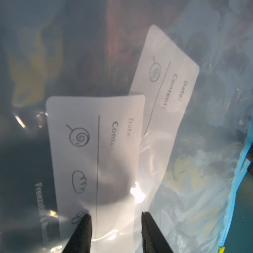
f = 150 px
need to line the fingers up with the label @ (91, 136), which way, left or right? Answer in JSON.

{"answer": "left"}

